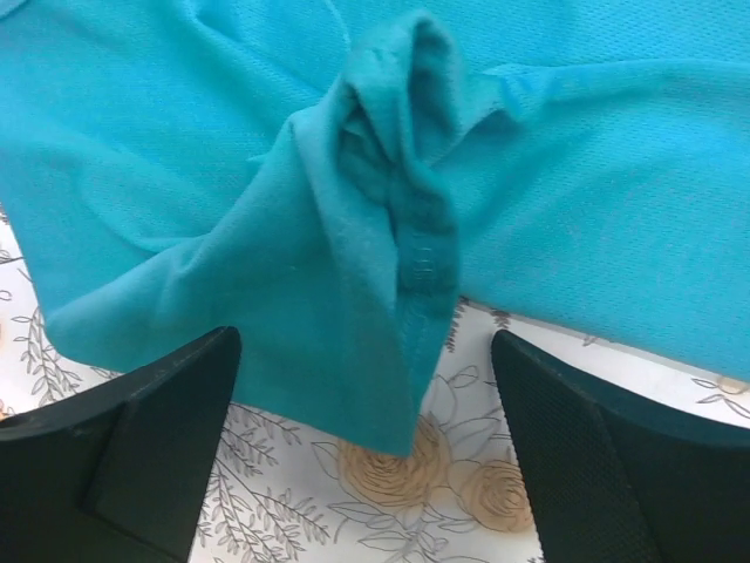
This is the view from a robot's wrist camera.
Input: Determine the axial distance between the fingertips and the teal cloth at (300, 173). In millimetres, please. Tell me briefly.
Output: Roughly 11 mm ahead of the tips.
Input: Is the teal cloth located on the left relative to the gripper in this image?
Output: Yes
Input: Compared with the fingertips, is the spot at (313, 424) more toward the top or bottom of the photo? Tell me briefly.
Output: The spot at (313, 424) is closer to the bottom edge than the fingertips.
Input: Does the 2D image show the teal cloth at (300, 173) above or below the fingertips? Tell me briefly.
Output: In the 2D image, the teal cloth at (300, 173) is above the fingertips.
